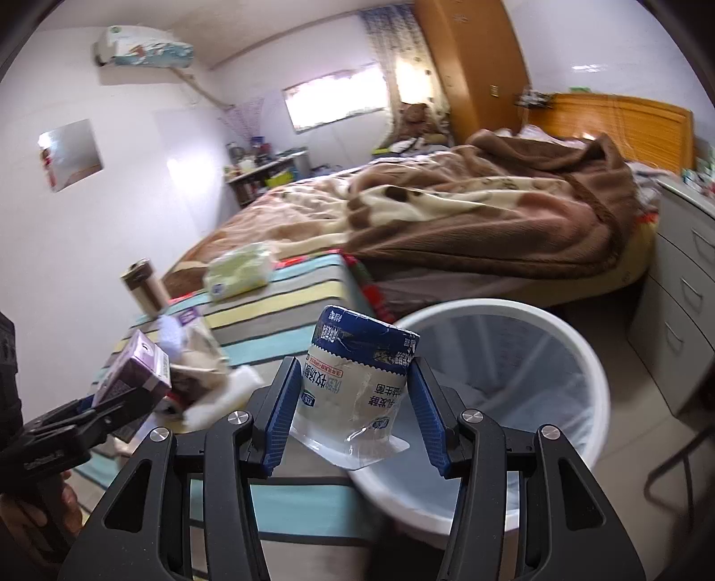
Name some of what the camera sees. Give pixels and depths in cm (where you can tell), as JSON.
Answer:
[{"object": "white yogurt cup", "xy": [358, 379], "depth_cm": 10.6}, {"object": "bench", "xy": [285, 304], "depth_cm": 41.3}, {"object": "trash bin", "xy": [594, 379]}]

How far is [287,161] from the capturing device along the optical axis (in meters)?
2.261

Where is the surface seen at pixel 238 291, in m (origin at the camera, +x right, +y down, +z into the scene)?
(-0.208, -0.010, 0.483)

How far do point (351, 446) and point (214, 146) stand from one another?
9.125 feet

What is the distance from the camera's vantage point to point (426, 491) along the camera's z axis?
19.9 cm

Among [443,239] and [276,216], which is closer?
[443,239]

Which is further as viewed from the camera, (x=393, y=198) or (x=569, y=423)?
(x=393, y=198)

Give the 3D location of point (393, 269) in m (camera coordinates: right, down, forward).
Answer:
(0.085, -0.055, 0.553)

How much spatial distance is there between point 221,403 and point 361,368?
217 mm

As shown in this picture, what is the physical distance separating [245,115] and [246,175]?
75.4cm

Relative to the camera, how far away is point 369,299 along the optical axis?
0.560 meters

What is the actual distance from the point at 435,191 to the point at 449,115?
6.294 ft

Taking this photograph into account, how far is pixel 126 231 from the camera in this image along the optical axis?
1189mm

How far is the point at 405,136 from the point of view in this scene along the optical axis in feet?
7.152

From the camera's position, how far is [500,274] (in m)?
0.495

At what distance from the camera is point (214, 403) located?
0.251 meters

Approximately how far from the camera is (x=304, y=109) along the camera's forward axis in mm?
2246

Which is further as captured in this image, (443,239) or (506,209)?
(506,209)
